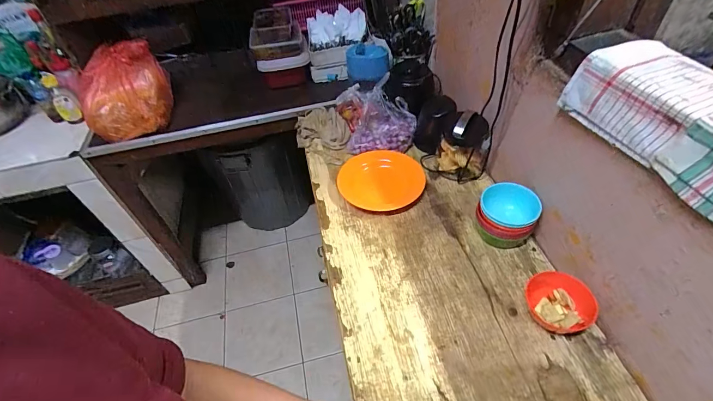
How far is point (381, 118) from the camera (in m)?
0.914
